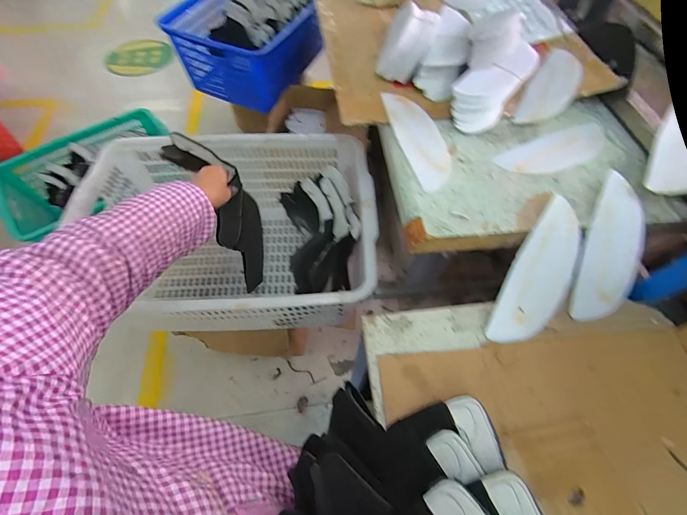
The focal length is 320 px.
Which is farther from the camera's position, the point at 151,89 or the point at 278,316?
the point at 151,89

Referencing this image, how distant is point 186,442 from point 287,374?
64.4 centimetres

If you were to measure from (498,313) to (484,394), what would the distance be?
0.341 ft

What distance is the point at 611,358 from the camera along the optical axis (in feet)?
1.313

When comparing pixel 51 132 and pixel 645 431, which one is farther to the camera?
pixel 51 132

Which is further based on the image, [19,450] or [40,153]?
[40,153]

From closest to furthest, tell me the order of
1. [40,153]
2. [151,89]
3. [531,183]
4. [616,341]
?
1. [616,341]
2. [531,183]
3. [40,153]
4. [151,89]

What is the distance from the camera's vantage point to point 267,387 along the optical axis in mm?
1002

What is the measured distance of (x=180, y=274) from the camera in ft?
2.676

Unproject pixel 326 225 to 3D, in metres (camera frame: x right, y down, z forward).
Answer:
(-0.036, -0.068, 0.684)

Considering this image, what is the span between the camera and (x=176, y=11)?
1.115 meters

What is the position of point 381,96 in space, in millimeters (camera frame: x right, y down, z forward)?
(66, -280, 559)

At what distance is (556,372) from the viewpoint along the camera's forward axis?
38.9 cm

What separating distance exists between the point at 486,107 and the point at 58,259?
60.7cm

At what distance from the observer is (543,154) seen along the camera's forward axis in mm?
512

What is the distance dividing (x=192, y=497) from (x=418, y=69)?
645mm

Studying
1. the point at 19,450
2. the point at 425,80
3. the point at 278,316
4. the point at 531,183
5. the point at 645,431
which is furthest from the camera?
the point at 278,316

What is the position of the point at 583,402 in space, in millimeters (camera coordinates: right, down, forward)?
(278, 168, 372)

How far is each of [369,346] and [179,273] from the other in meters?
0.611

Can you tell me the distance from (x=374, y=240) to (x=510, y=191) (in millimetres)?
239

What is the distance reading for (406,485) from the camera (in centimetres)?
30.1

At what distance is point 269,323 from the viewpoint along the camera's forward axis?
683mm

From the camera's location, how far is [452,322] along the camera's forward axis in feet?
1.402
